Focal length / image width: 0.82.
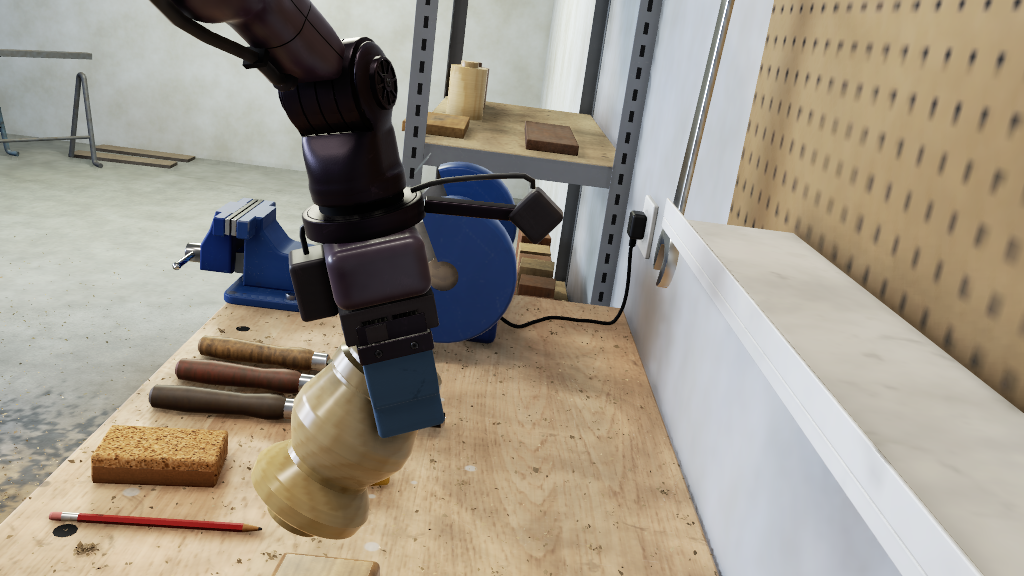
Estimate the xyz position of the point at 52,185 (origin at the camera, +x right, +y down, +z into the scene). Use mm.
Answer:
(-2805, -626, 5174)

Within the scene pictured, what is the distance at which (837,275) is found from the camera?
518 millimetres

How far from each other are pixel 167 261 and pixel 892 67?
13.349 ft

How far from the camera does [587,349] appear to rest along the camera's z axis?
4.123 ft

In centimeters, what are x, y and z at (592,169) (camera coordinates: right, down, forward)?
(14.7, -21.6, 154.8)

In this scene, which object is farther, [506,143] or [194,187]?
[194,187]

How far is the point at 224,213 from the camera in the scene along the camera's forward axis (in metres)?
1.24

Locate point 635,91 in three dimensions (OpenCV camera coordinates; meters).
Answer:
(0.219, -0.348, 1.503)

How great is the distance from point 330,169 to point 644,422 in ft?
2.25

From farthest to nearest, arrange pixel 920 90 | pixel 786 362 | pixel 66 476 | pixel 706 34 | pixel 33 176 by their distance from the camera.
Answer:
pixel 33 176 > pixel 706 34 > pixel 66 476 > pixel 920 90 > pixel 786 362

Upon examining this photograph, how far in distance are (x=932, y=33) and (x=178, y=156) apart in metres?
6.54

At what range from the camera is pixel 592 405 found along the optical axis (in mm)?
1073

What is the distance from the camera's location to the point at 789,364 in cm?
33.6

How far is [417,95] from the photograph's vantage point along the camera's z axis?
1507 mm

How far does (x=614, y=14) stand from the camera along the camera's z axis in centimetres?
217.4

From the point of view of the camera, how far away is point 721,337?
0.86m

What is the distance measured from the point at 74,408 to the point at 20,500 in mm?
518

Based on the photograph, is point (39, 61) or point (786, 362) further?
point (39, 61)

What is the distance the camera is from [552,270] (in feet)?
6.83

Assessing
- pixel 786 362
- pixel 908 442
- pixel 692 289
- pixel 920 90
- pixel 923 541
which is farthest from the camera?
pixel 692 289

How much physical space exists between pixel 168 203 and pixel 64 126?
6.575 feet

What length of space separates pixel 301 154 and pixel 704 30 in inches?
225.89

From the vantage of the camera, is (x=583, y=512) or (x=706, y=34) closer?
(x=583, y=512)
